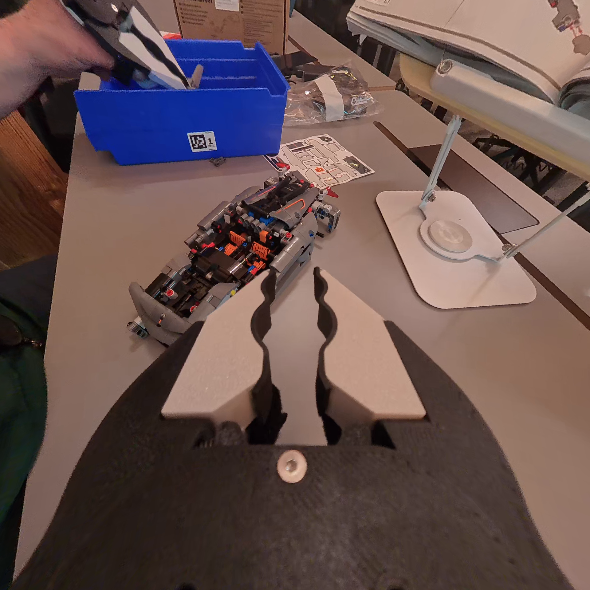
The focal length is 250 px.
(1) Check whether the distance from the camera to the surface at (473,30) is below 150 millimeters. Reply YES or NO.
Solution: NO.
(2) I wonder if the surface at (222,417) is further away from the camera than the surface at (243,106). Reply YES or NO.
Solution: NO.
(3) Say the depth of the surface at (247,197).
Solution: 296 millimeters.
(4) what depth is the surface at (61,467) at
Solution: 193 millimeters.
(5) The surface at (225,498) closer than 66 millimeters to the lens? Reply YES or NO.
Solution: YES.
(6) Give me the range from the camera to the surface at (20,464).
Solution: 188 millimeters.
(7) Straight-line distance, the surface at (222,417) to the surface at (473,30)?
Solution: 346 millimeters.
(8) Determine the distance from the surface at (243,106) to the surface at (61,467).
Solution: 464 millimeters.
